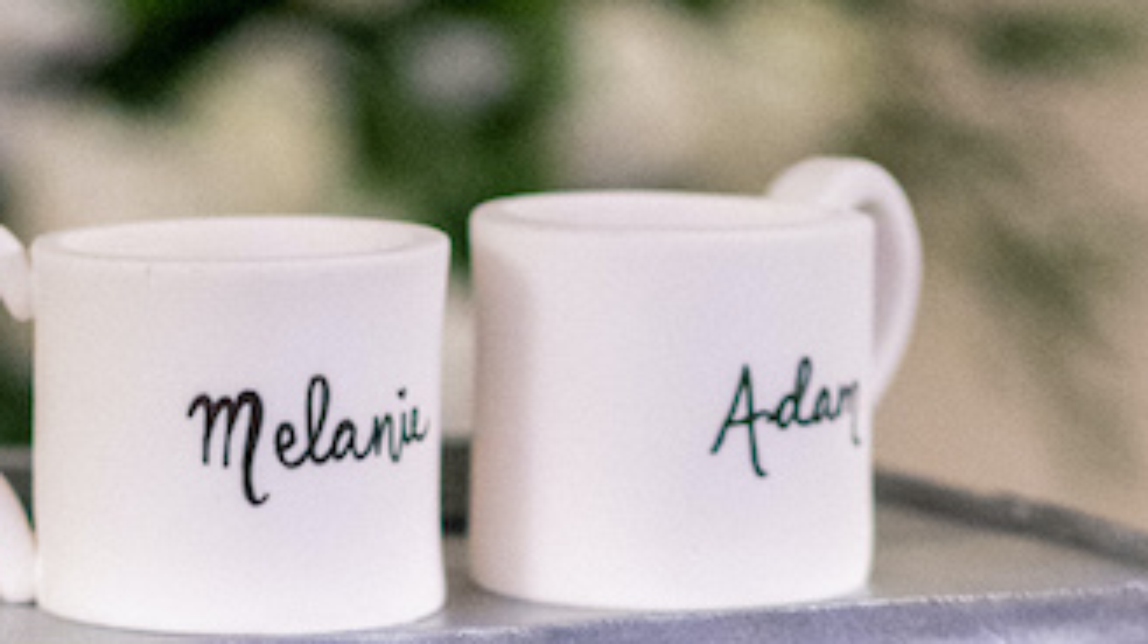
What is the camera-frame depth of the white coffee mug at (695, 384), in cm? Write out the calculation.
Edges: (474, 322), (914, 322)
Actual span across the line of sight ≈ 8.0 cm
Span in pixels = 914 − 474 = 440 px
Focal length ≈ 7900 px
Distance = focal length × actual span ÷ span in pixels = 7900 × 8.0 ÷ 440 = 143.6 cm
